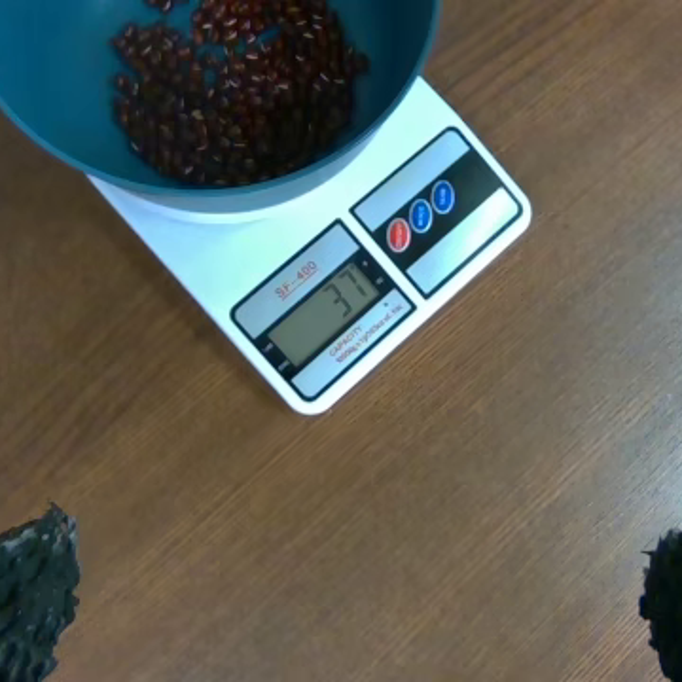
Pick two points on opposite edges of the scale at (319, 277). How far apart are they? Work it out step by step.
True size ≈ 15.3 cm
Edges: (198, 304), (437, 93)
Apparent size = √((437 − 198)² + (304 − 93)²) = 319 px
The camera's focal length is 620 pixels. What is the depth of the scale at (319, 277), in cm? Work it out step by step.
Depth = focal length × true size / apparent size = 620 × 15.3 / 319 = 29.7 cm
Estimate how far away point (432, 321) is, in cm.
30.7
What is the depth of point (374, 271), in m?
0.289
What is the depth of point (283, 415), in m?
0.295
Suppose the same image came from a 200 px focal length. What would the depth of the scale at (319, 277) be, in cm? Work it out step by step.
Depth = focal length × true size / apparent size = 200 × 15.3 / 319 = 9.6 cm
